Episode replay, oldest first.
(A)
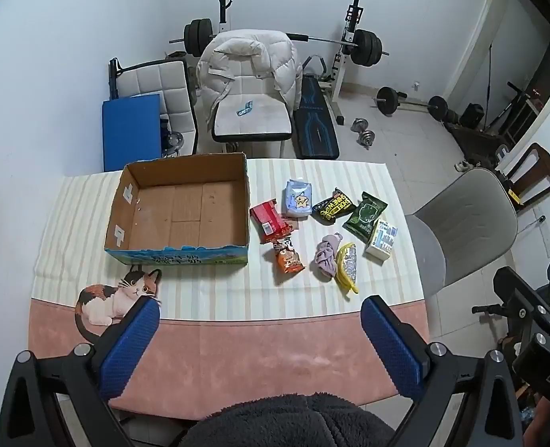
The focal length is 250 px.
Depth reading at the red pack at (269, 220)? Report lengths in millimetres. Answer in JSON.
{"answer_mm": 605}
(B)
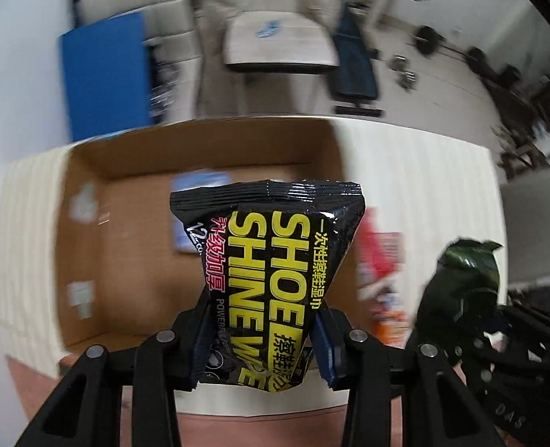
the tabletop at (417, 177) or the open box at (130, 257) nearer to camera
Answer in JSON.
{"answer": "open box"}
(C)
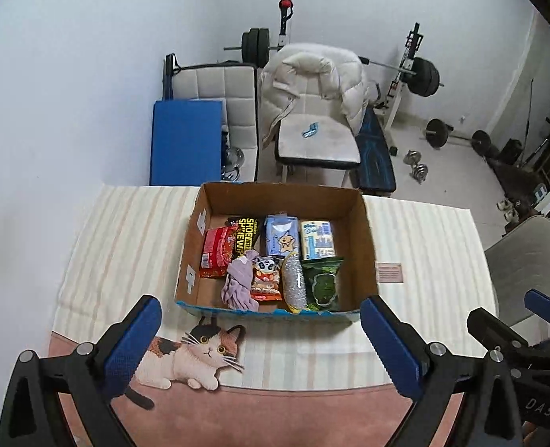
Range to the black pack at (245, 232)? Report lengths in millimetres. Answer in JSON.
{"answer_mm": 510}
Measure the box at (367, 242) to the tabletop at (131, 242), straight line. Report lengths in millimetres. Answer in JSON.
{"answer_mm": 530}
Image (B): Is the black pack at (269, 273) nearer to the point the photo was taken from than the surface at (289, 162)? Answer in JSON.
{"answer": true}
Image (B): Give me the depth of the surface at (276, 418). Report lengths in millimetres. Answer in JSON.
{"answer_mm": 301}
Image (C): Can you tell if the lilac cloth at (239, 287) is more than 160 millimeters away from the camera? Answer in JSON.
{"answer": true}
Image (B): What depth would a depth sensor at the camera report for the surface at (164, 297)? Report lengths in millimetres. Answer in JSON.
{"answer_mm": 309}
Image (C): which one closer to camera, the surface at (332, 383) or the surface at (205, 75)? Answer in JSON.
{"answer": "surface at (332, 383)"}
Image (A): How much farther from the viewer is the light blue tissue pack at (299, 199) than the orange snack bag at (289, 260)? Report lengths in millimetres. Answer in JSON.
{"answer_mm": 100}
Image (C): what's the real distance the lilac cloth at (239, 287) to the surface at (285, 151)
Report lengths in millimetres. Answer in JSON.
{"answer_mm": 863}
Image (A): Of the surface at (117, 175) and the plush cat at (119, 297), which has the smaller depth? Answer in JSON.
{"answer": "plush cat at (119, 297)"}
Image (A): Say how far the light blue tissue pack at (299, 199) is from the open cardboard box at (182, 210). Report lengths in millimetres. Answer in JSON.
{"answer_mm": 313}
